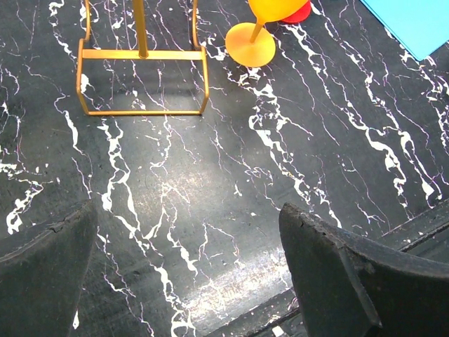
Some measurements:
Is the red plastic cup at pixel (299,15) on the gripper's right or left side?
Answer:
Right
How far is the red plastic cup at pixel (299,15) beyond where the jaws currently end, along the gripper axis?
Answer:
39.8 centimeters
